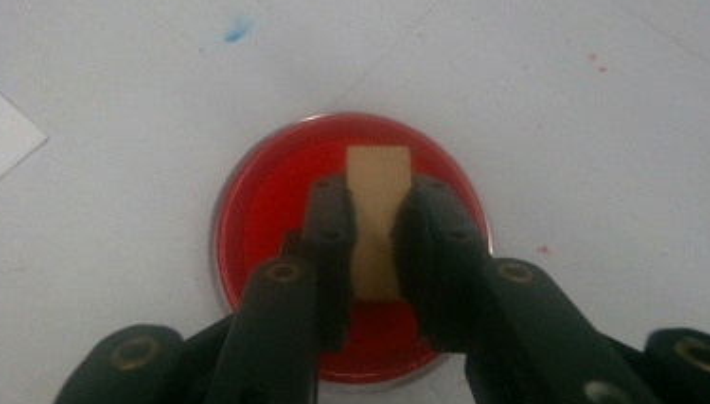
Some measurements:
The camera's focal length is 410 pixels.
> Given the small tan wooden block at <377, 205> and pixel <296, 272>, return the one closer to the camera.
pixel <296, 272>
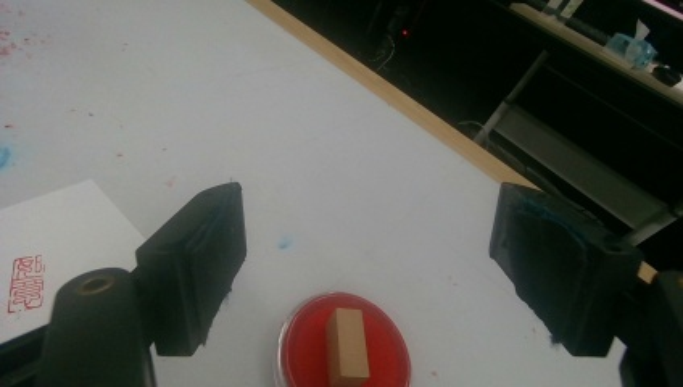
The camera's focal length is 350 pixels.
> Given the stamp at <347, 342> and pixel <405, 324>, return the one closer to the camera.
the stamp at <347, 342>
